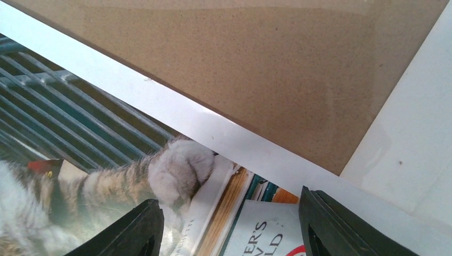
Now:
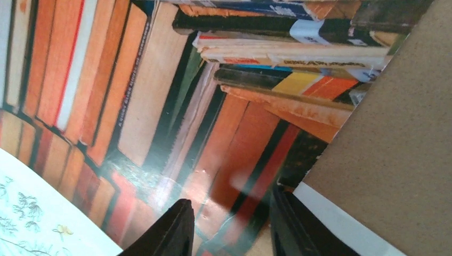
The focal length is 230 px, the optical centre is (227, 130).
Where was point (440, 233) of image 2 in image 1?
out of view
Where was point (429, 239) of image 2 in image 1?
out of view
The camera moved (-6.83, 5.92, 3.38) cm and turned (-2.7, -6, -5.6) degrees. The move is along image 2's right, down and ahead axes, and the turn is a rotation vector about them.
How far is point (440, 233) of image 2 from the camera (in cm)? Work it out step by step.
In image 1: out of view, so can't triangulate
Estimated depth ≈ 8.3 cm
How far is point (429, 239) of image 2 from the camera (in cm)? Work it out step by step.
In image 1: out of view, so can't triangulate
Estimated depth ≈ 8.4 cm
